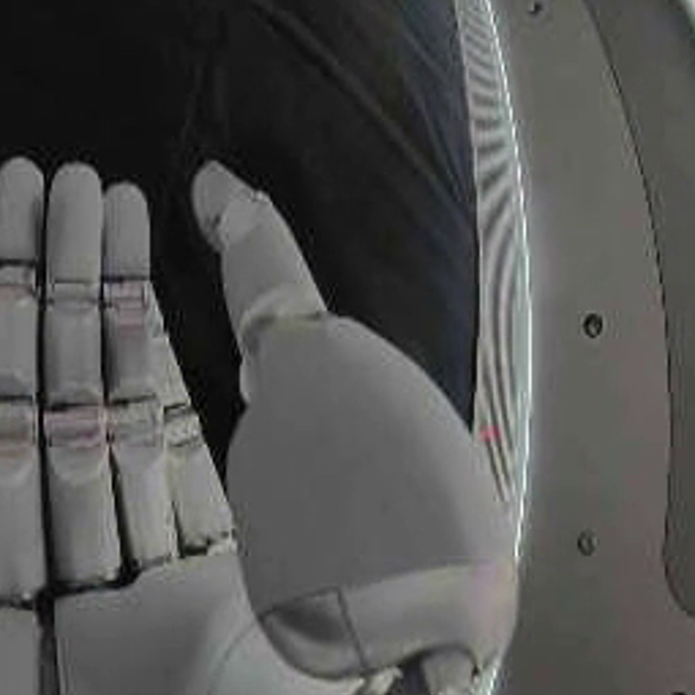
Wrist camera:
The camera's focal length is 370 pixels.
Input: Range to the spot at (464,64)?
Output: roughly 5.1 feet
Input: Estimate depth: the spot at (475,61).
Output: roughly 5.1 feet
Input: Q: distance between the spot at (31,55) and the spot at (486,36)?
Output: roughly 6.1 feet
